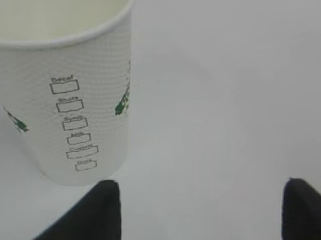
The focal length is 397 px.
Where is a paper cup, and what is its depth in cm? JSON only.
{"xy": [57, 70], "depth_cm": 17.6}
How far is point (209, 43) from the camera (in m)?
0.372
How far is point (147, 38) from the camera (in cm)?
37.7
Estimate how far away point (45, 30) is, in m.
0.243
